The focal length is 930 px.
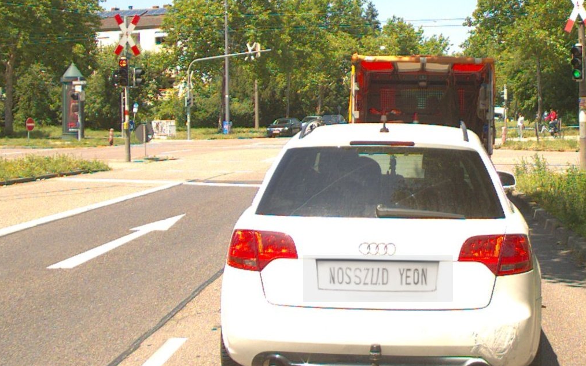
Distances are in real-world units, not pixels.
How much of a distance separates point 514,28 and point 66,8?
33024 millimetres

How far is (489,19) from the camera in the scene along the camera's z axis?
6828cm

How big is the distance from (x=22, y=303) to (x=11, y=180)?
44.7 ft

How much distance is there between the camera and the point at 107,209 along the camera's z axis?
1532 cm

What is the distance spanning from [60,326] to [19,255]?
12.1ft

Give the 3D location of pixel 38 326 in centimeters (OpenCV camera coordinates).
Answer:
(-180, 97, 699)

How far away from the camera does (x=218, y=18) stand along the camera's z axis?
74079mm

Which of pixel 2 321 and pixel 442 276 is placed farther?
pixel 2 321

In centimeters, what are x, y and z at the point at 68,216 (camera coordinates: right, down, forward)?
(-330, 46, 1435)

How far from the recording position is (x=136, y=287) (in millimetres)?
8512

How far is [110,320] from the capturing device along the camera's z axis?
7089mm

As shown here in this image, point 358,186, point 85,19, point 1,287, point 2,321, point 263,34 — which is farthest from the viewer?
point 263,34

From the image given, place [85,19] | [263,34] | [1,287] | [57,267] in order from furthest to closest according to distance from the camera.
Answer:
[263,34] > [85,19] > [57,267] > [1,287]

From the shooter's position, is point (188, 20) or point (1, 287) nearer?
point (1, 287)

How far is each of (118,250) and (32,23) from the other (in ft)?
200

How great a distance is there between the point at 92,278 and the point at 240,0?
70.6 metres

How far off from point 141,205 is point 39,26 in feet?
184

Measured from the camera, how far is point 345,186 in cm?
626

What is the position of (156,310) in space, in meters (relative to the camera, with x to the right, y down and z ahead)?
(-1.04, 0.93, 7.45)

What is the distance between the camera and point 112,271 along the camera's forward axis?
936 cm

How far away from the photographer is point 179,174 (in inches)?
947

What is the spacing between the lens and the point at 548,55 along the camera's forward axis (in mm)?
67761
